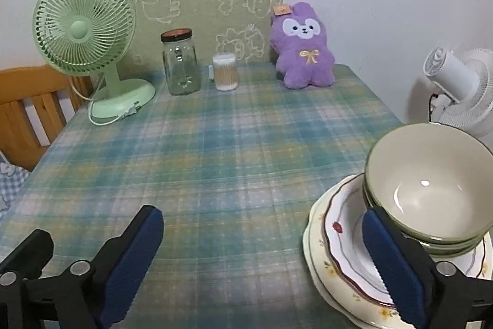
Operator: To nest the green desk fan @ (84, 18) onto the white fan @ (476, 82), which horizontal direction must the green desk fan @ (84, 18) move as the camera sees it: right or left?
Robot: right
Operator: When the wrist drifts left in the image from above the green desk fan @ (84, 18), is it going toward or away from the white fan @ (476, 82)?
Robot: away from
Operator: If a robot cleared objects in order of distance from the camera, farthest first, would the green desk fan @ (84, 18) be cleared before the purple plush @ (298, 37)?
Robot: no
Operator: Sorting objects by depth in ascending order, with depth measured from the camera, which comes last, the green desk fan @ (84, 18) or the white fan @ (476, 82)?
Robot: the white fan
